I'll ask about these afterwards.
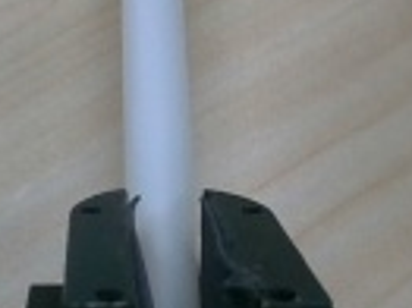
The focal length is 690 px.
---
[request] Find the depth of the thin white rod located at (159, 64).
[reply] about 4.9 in
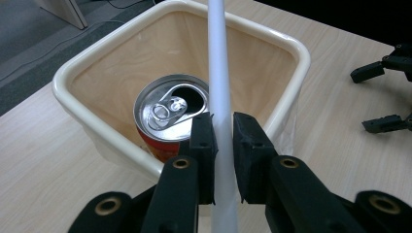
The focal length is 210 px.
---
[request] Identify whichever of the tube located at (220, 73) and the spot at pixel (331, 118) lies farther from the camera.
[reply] the spot at pixel (331, 118)
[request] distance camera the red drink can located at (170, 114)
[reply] about 5.3 in
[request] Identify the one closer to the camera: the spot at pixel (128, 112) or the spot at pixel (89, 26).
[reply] the spot at pixel (128, 112)
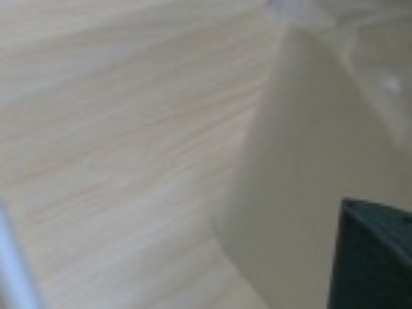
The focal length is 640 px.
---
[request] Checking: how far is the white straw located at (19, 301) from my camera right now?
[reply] about 8.3 in
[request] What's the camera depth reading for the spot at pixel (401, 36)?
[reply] about 6.0 in
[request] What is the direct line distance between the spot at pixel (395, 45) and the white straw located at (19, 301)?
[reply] about 5.6 in
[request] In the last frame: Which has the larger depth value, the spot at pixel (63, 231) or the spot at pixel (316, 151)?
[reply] the spot at pixel (63, 231)
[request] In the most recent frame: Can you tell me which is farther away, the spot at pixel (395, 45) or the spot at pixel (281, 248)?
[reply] the spot at pixel (281, 248)
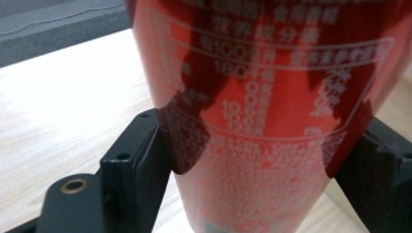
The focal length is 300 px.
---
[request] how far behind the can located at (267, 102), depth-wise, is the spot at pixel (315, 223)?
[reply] about 6.7 in
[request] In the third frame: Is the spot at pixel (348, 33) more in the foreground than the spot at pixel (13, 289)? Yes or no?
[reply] yes
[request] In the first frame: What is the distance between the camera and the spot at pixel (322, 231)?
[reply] about 5.2 in
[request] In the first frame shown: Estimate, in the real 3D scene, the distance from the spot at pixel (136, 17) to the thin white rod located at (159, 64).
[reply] about 0.6 in
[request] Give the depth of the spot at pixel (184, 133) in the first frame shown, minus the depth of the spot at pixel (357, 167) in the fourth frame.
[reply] 1.4 in
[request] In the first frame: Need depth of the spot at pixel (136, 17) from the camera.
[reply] about 5.3 in
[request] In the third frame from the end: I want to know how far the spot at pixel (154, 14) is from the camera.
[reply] about 8.2 in
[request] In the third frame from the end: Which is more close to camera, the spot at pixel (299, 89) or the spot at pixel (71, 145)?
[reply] the spot at pixel (299, 89)
